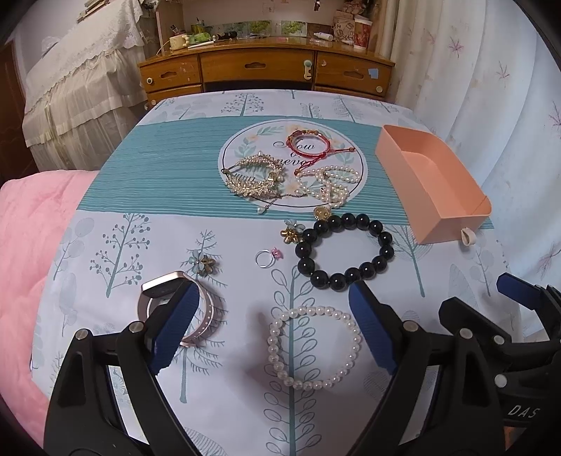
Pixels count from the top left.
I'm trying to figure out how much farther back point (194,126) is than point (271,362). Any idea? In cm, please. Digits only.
20.2
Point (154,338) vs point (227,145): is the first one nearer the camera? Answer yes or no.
yes
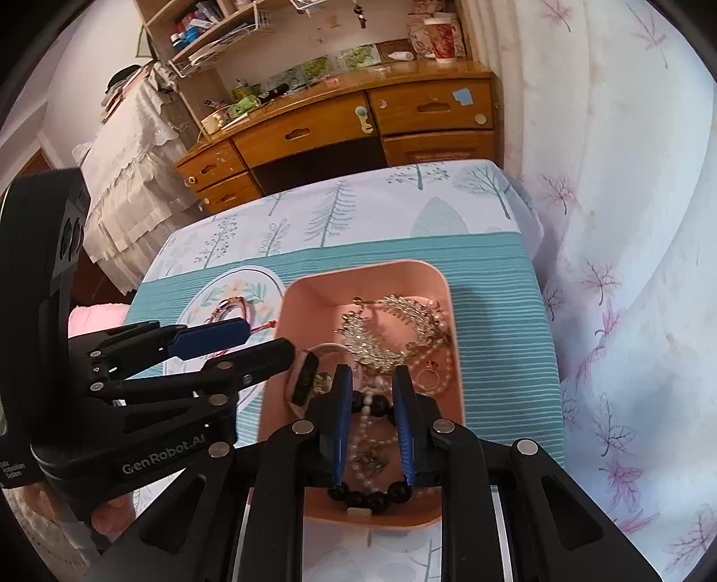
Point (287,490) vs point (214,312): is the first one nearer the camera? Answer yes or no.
yes
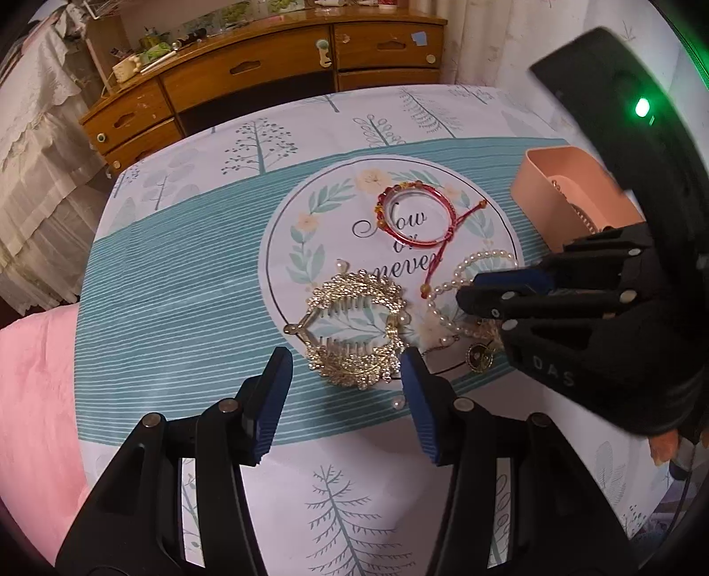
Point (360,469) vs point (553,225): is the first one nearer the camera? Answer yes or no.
yes
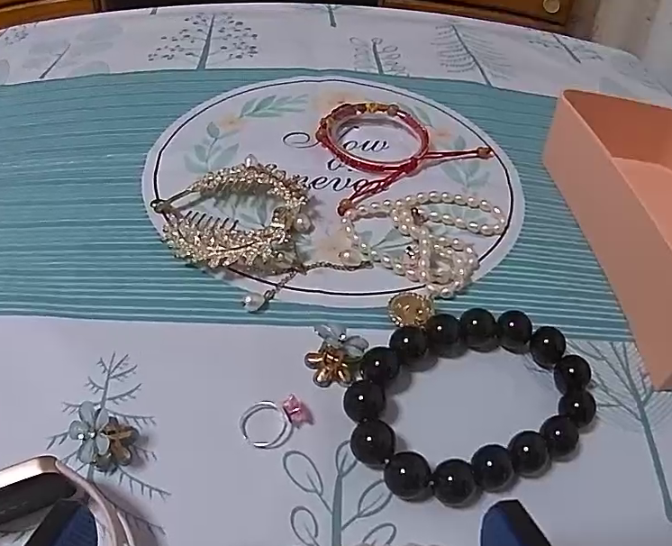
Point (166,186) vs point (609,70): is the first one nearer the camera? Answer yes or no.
yes
